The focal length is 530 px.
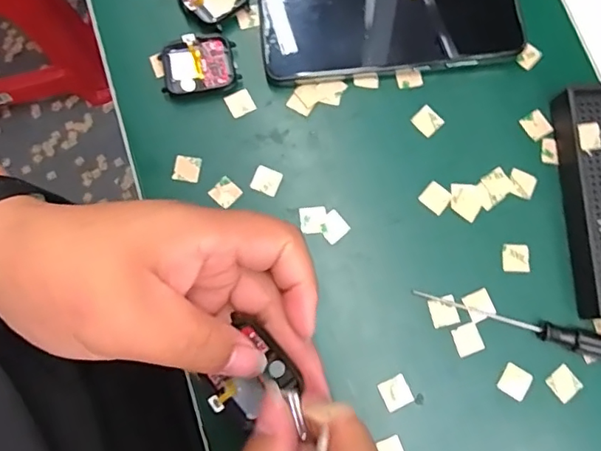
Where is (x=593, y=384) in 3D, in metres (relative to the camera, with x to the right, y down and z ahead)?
(0.166, 0.089, 0.305)

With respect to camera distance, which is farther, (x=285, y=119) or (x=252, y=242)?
(x=285, y=119)

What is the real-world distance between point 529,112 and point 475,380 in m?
0.167

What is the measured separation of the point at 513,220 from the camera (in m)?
0.319

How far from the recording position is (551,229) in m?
0.318

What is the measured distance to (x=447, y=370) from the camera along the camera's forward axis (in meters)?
0.307

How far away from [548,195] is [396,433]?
16.6cm

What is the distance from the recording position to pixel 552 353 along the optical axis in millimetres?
305

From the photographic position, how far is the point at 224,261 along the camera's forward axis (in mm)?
225

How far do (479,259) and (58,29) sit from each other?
2.735ft

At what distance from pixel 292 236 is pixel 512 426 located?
0.177 m

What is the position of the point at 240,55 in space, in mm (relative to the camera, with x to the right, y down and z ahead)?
(-39, -111, 342)

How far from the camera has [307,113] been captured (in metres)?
0.331

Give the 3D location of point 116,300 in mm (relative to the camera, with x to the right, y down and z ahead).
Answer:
(-68, 27, 202)

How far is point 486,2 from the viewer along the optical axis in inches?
14.01

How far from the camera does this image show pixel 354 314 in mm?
312

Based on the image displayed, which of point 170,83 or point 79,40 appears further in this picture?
point 79,40

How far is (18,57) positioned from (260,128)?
0.981 meters

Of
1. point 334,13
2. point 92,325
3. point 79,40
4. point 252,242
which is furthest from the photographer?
point 79,40

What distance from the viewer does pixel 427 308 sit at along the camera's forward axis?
1.020ft

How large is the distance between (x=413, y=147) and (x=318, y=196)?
0.221 ft

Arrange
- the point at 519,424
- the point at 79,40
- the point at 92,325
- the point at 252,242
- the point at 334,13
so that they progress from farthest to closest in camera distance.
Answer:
the point at 79,40 > the point at 334,13 > the point at 519,424 > the point at 252,242 > the point at 92,325

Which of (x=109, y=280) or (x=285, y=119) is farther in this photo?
(x=285, y=119)
